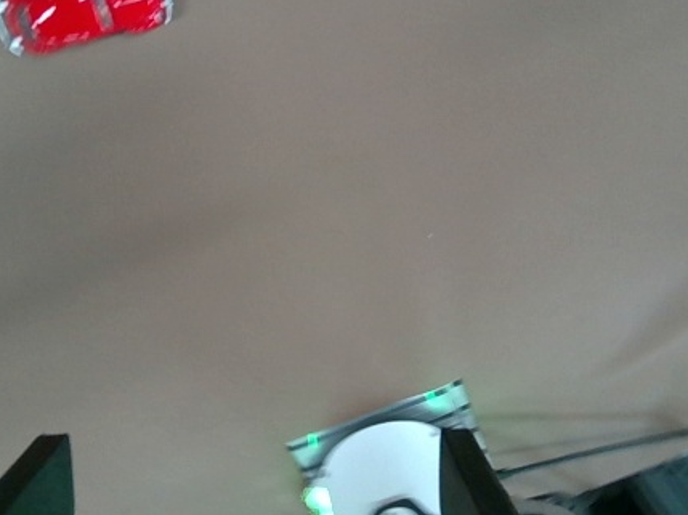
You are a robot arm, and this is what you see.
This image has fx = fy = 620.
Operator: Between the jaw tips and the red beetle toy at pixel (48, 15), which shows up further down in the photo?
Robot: the jaw tips
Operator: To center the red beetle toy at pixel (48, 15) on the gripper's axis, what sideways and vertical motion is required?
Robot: 14.7 centimeters left; 16.3 centimeters up
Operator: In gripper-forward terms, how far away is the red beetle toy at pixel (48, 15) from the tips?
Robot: 24.0 centimeters
